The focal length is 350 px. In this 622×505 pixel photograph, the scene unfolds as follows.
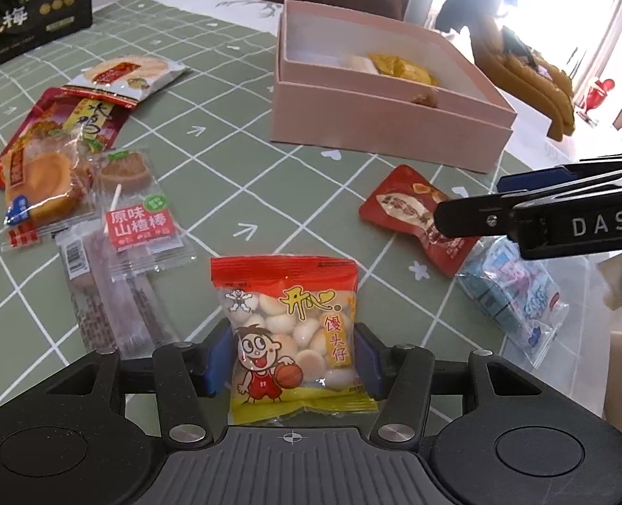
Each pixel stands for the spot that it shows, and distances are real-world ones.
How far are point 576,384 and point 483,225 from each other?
0.16 m

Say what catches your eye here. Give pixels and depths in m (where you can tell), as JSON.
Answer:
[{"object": "cake", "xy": [39, 183], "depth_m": 0.168}, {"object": "open pink box", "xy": [384, 121], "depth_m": 0.243}, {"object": "black bag", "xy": [15, 27]}, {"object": "hawthorn lollipop pack", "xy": [138, 217], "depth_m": 0.181}, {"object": "blue-white bag", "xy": [512, 297], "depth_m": 0.189}, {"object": "rice cracker pack", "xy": [124, 75], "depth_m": 0.243}]

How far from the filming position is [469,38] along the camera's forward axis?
4.996 feet

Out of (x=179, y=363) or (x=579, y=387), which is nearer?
(x=179, y=363)

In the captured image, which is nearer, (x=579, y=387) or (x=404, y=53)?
(x=579, y=387)

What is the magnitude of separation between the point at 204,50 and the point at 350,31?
168mm

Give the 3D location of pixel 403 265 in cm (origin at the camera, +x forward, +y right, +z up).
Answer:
(20.8, 5.5, -0.8)

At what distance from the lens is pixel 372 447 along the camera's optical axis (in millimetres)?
58

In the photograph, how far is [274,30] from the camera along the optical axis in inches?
16.05

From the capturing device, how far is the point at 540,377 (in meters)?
0.18

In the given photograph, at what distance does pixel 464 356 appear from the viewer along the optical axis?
17.9 cm

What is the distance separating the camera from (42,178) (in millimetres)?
170

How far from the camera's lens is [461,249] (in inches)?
8.26

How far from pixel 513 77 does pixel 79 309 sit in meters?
1.88

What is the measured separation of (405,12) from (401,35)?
1.65 m

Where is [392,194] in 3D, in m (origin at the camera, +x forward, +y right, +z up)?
(0.225, 0.053, 0.037)

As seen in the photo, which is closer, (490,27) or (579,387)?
(579,387)

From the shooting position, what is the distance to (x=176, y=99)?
0.893 ft
